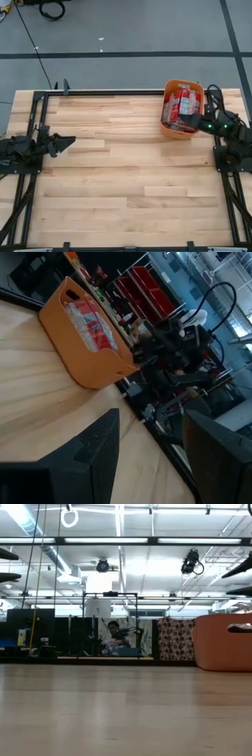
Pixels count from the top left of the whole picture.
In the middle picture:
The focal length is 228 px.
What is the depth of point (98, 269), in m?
3.36
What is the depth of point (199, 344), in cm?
53.7
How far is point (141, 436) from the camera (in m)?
0.67
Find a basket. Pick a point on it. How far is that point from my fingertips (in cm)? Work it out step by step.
Where the fingertips would meet: pixel (153, 419), depth ≈ 11.0 cm
Basket: pixel (75, 356), depth ≈ 52.0 cm
Forward = object depth - fingertip depth = 52.0 - 11.0 = 41.0 cm
Right of the fingertips ≈ -14.1 cm
Down from the fingertips ≈ -7.3 cm
Distance = √(forward² + right² + down²) = √(41.0² + (-14.1)² + (-7.3)²) = 44.0 cm
